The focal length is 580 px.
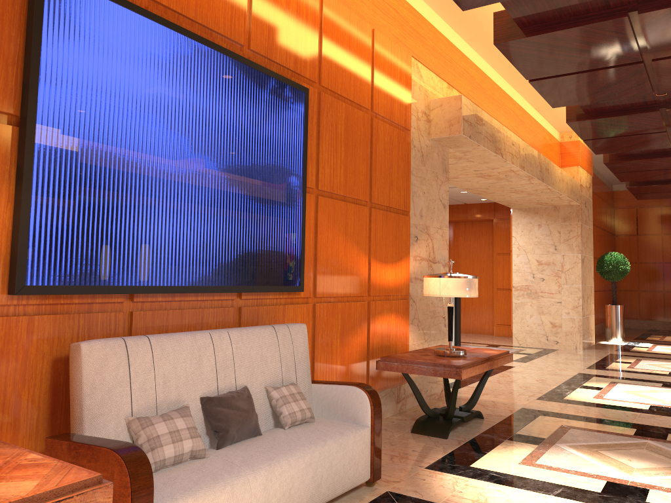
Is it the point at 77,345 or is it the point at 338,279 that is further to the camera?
the point at 338,279

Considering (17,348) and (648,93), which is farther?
(648,93)

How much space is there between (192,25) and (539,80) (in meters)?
3.88

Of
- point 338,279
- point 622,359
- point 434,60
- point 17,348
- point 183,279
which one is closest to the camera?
point 17,348

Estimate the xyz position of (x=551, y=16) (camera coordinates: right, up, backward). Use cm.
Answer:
(174, 171, -469)

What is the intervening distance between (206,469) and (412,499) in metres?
1.34

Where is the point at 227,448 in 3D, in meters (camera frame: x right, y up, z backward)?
(-0.52, -1.06, -2.78)

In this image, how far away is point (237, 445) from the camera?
112 inches

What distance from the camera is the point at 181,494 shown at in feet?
7.44

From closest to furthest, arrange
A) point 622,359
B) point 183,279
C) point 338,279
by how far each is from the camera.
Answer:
point 183,279 < point 338,279 < point 622,359

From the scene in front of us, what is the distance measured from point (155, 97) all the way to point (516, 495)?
3.00 metres

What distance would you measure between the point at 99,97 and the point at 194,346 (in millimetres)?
1288

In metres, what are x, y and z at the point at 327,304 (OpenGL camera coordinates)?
(-0.06, -0.58, -4.39)

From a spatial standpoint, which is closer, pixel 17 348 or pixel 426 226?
pixel 17 348

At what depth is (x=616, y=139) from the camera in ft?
27.1

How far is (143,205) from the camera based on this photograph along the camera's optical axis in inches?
116

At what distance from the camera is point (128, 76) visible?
9.47 ft

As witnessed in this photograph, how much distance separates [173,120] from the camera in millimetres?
3115

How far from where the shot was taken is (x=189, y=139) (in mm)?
3210

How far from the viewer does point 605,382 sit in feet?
23.9

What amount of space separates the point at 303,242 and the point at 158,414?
1700mm

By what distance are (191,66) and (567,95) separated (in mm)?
4609

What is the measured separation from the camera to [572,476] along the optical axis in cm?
370
